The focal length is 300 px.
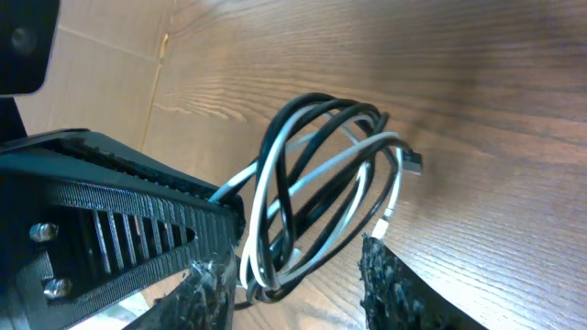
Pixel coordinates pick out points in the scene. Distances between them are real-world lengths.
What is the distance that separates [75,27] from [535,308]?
96.7 cm

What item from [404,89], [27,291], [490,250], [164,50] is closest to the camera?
[27,291]

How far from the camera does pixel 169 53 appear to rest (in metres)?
0.813

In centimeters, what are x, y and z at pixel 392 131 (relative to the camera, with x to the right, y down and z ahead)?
(9.9, -3.1, 29.1)

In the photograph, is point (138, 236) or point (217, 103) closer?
point (138, 236)

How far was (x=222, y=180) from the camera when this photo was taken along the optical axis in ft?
1.667

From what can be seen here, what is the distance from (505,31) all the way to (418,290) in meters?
0.256

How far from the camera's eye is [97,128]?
793 millimetres

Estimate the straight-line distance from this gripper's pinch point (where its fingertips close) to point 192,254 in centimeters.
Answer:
3.9

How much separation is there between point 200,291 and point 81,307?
0.226ft

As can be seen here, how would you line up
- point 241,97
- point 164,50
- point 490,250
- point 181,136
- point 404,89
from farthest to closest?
point 164,50 > point 181,136 > point 241,97 > point 404,89 > point 490,250

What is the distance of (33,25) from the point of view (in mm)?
106

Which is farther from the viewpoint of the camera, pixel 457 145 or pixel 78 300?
pixel 457 145

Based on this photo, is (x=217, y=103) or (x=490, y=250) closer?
(x=490, y=250)

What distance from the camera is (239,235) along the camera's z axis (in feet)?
0.374

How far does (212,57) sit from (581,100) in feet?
1.880

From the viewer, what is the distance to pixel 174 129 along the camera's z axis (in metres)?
0.703

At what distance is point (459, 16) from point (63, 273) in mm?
323

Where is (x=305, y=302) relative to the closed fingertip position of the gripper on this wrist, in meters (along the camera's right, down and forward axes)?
(0.018, 0.123, 0.243)

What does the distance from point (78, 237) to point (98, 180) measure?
0.022 meters

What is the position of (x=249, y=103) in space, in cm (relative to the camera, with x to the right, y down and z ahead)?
(-6.6, -9.8, 48.3)

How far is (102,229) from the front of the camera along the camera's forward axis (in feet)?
0.333

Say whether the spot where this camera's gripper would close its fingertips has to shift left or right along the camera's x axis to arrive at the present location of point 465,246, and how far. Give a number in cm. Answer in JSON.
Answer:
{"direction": "right", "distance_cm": 13.6}

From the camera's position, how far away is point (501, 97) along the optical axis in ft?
0.746

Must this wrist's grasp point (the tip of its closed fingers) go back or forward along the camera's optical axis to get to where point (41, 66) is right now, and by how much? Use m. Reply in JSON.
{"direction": "forward", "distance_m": 0.021}

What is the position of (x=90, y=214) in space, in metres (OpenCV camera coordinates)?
(-0.067, 0.017, 0.099)

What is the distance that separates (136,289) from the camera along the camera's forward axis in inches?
4.22
